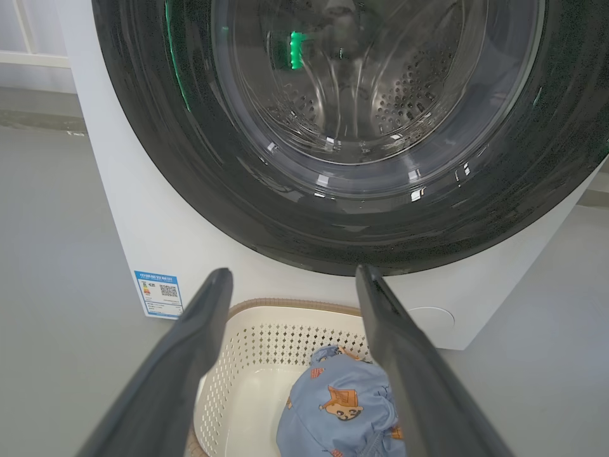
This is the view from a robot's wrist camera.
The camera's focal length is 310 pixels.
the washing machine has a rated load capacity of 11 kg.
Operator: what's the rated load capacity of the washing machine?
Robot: the washing machine's rated load capacity is 11 kg.
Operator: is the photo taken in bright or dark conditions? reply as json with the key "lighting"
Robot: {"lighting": "bright"}
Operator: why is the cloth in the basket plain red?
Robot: it's actually blue with orange patterns
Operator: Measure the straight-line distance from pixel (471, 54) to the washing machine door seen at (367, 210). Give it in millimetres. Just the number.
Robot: 192
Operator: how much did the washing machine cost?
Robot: can't tell from the photo
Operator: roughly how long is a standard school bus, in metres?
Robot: about 11 to 14 metres
